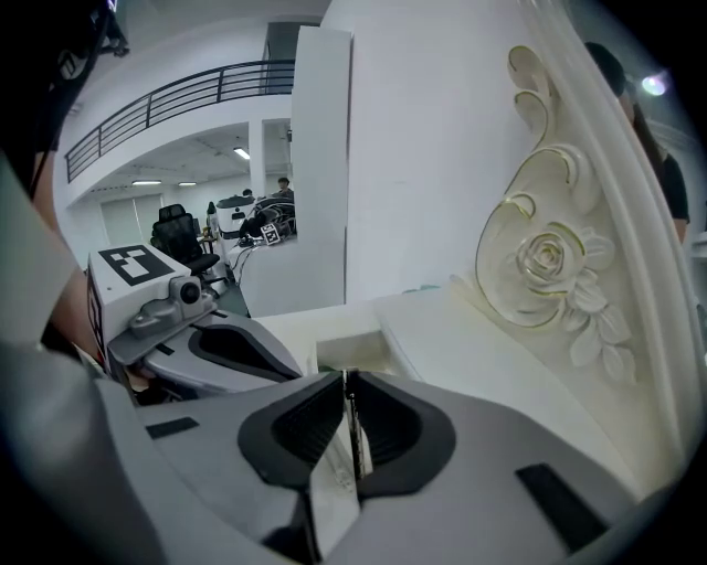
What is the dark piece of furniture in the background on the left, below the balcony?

It is a black office chair.

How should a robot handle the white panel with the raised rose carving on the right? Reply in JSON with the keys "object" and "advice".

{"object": "white panel with raised rose carving", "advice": "Keep the gripper clear of the raised petals and leaves, and avoid scraping or pulling on the gold-trimmed edges."}

Can you tell if the surface at (492, 356) is more than 20 cm away from the camera?

nope

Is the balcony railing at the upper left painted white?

No, the railing is black.

Measure the surface at (414, 360) to the point at pixel (355, 351), straight line. Use cm.

9.1 cm

Range to the point at pixel (355, 351)? Use cm.

20.5 cm

